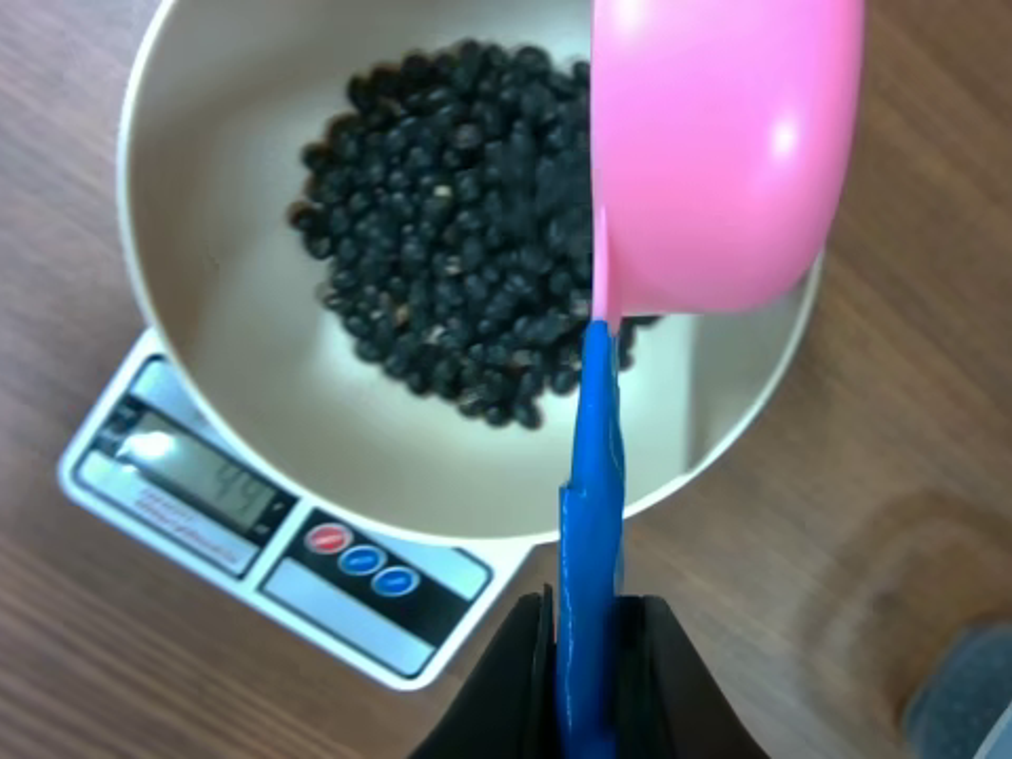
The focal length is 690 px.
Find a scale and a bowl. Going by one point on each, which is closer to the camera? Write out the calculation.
Scale: pixel (380, 597), depth ≈ 25.1 cm
Bowl: pixel (437, 477), depth ≈ 19.9 cm
Comparison: 19.9 < 25.1
Closer to the camera: bowl
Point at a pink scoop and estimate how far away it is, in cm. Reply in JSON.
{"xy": [745, 203], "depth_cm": 10.6}
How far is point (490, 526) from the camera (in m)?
0.176
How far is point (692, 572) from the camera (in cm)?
29.0
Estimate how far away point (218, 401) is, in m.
0.161
